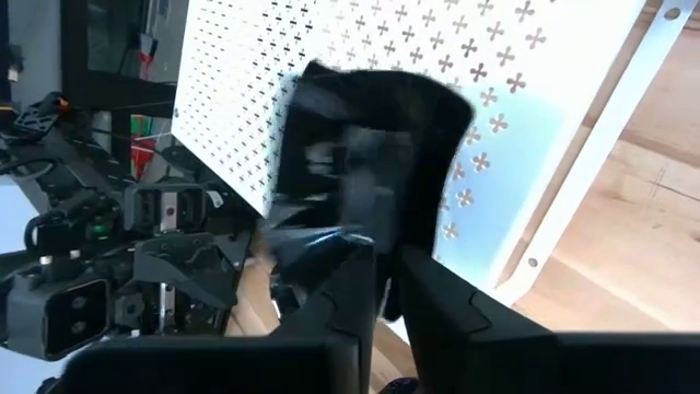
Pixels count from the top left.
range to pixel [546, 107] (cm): 13
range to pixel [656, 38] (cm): 21
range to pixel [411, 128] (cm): 12
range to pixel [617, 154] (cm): 22
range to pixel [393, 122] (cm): 12
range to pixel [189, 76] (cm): 32
